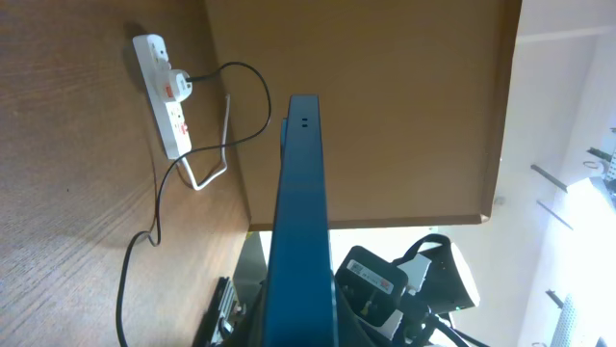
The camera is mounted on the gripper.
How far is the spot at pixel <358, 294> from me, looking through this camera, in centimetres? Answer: 21.0
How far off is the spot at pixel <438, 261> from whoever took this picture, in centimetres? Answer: 27.6
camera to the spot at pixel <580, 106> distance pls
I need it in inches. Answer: 95.7
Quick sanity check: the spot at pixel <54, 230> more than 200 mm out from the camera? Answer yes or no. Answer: yes
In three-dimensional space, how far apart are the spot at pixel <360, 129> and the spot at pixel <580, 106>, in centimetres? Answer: 252.5
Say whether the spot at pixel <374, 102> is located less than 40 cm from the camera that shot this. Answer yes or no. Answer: no
